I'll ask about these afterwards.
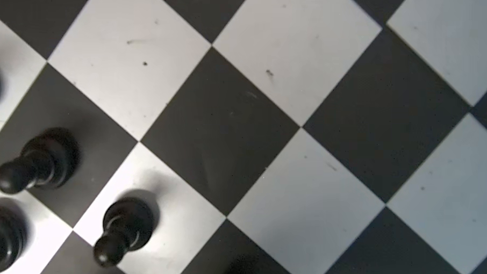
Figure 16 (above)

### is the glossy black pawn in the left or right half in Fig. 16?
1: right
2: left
2

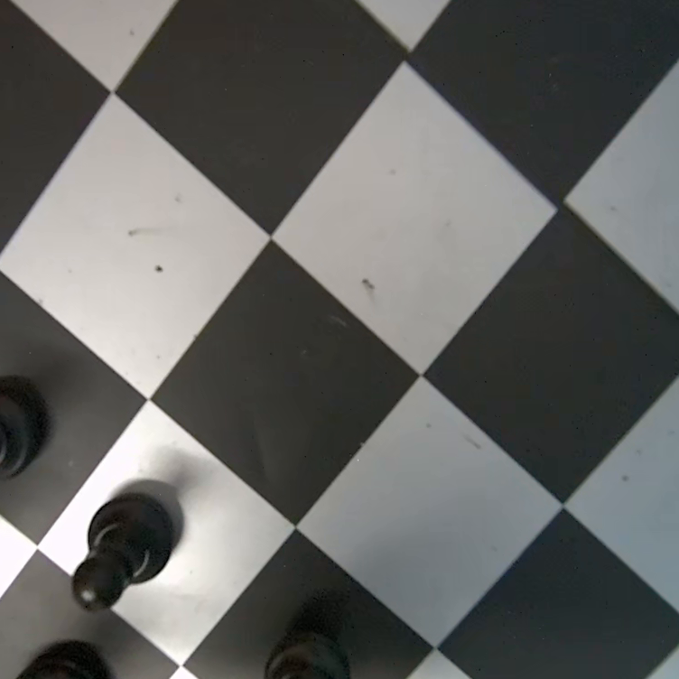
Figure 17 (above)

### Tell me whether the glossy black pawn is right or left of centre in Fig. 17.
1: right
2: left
2

